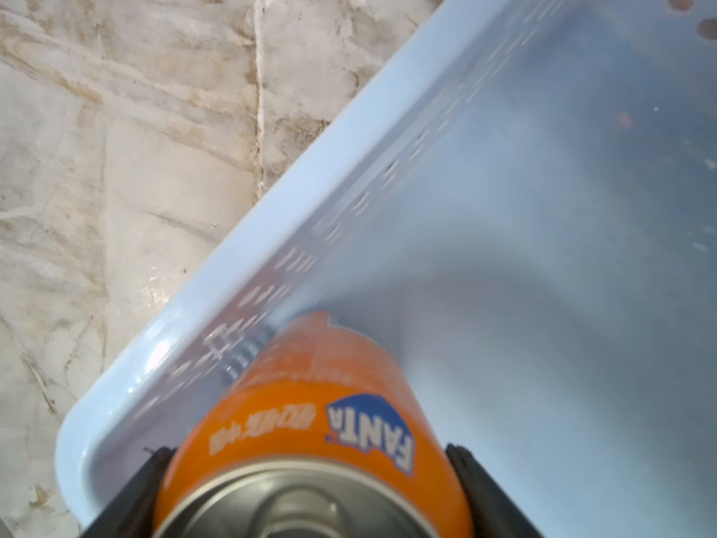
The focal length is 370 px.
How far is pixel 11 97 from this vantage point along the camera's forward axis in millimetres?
169

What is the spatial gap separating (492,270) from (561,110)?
71 mm

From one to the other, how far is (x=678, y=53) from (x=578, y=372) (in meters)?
0.127

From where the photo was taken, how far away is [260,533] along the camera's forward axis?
6.1 cm

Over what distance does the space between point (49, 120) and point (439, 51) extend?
0.198 m

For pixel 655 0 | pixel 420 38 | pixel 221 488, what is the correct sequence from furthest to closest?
1. pixel 655 0
2. pixel 420 38
3. pixel 221 488

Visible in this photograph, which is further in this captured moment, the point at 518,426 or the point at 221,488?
the point at 518,426

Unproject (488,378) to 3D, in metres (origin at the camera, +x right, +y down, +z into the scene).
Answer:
(0.056, 0.045, 0.172)

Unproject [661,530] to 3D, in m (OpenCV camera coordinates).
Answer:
(0.125, 0.102, 0.174)

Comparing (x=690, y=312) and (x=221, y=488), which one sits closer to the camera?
(x=221, y=488)

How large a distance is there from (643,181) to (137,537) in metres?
0.209

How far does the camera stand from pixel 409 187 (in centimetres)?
16.9

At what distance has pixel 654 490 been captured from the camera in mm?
174

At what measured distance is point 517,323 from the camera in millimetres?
172

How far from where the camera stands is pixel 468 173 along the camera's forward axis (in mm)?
170

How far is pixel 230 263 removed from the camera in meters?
0.089

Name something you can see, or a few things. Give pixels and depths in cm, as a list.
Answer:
- orange Fanta can (307, 402): 7.2 cm

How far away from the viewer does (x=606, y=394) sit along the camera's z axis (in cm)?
17.3
